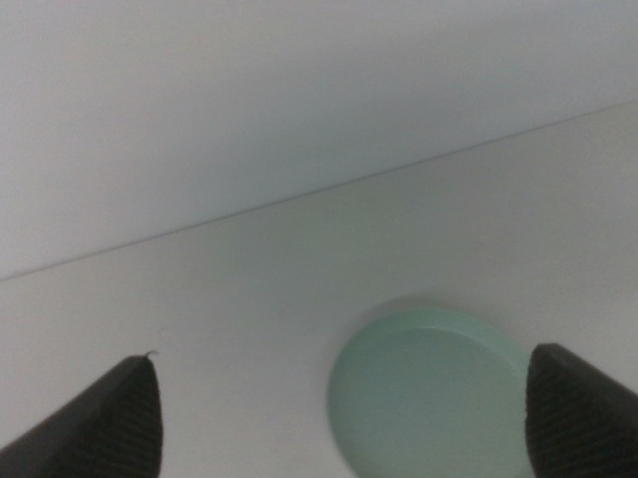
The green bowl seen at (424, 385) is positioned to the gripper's right.
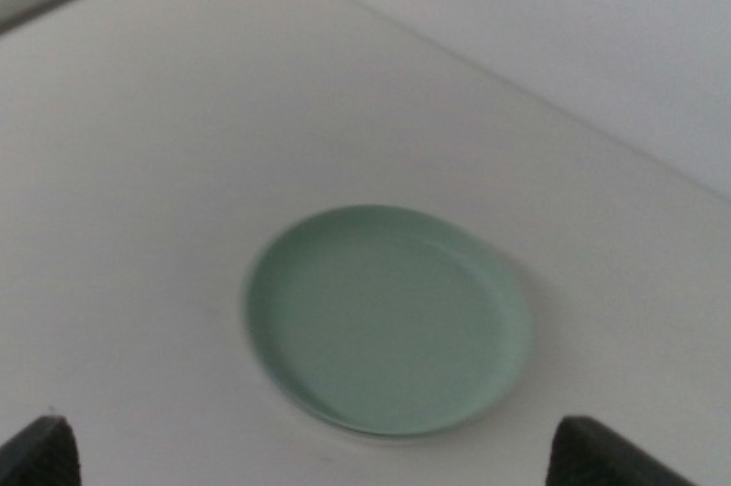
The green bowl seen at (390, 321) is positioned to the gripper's right.
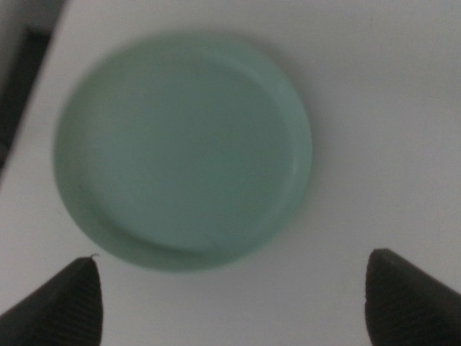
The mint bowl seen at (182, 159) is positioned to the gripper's left.
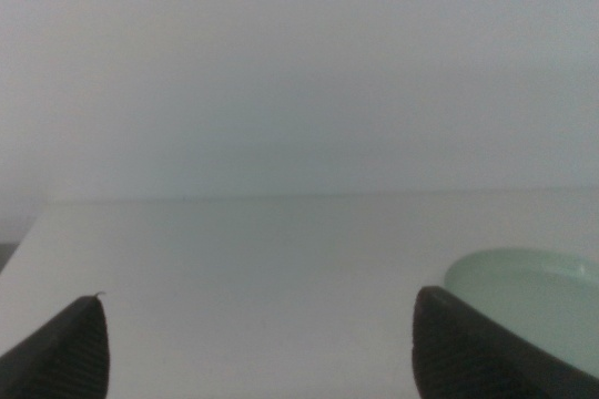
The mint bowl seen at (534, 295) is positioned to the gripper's right.
